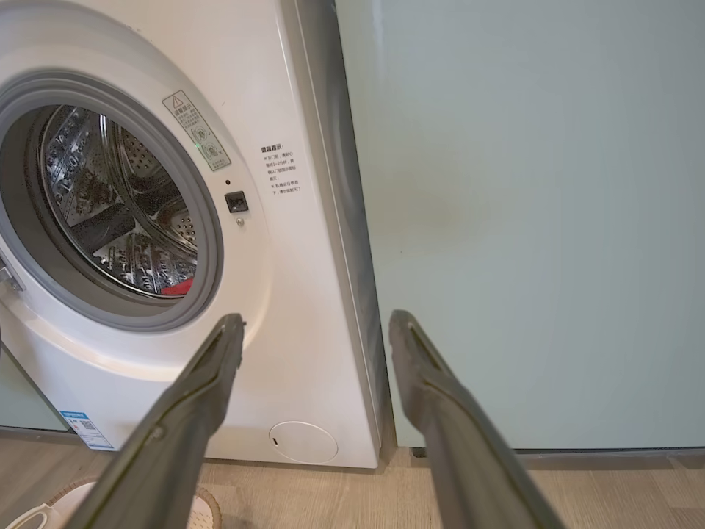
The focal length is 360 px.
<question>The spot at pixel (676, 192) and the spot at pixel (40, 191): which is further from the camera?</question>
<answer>The spot at pixel (40, 191)</answer>
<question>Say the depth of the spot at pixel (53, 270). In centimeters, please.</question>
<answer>47.4 centimetres</answer>
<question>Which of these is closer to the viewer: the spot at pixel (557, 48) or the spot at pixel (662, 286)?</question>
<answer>The spot at pixel (557, 48)</answer>
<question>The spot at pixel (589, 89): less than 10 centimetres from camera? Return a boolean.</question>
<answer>False</answer>
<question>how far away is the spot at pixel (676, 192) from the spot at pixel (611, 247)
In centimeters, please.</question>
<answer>6.7 centimetres</answer>
